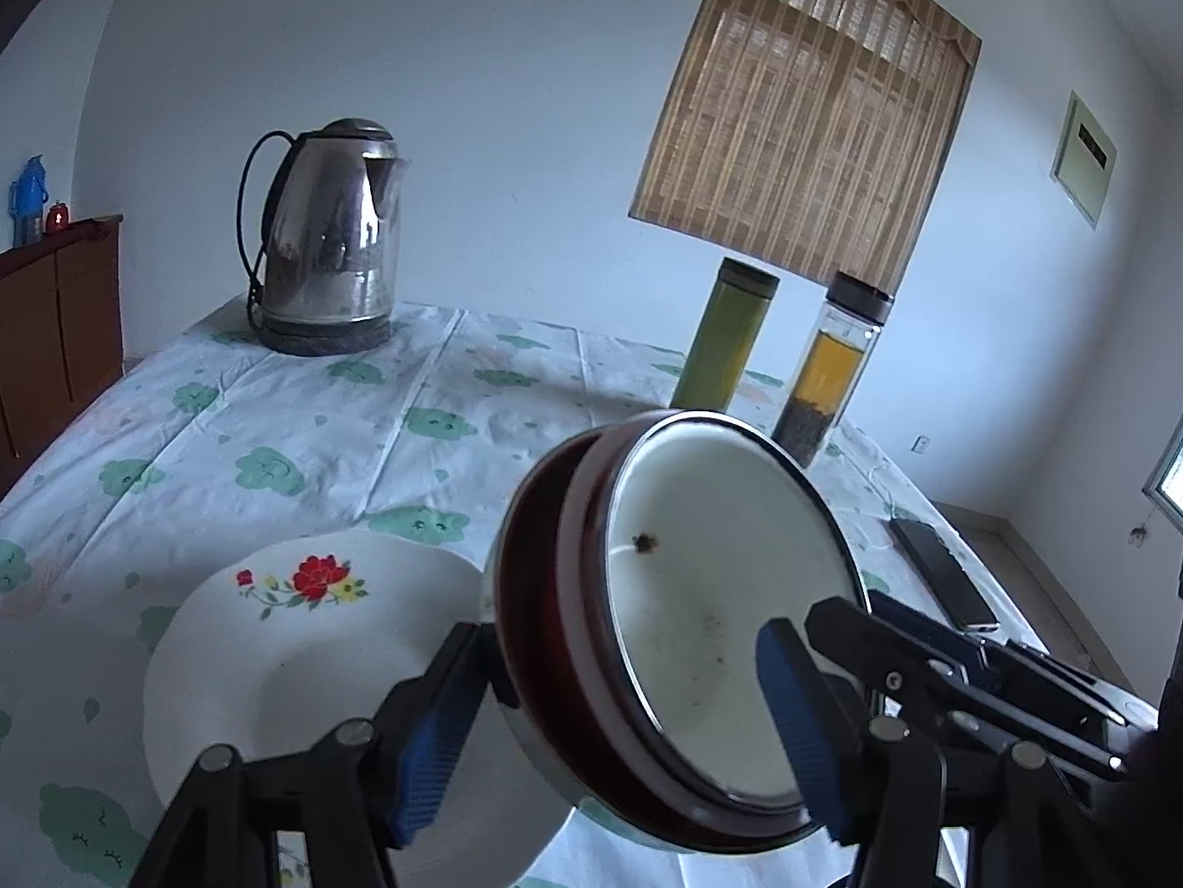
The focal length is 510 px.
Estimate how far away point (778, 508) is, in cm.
16.7
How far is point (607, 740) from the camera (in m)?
0.090
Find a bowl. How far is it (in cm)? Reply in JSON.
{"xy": [698, 638], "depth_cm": 16.0}
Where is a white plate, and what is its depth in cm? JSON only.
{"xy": [305, 655], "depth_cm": 18.8}
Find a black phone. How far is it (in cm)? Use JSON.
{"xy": [945, 575], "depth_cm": 44.4}
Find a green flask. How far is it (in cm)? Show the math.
Location: (723, 337)
Edges: (696, 331), (751, 351)
Apparent size = √((751 − 696)² + (351 − 331)²) = 59 px
Real size ≈ 5.8 cm
Depth = focal length × real size ÷ apparent size = 510 × 5.8 ÷ 59 = 50.1 cm
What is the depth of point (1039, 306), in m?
1.887
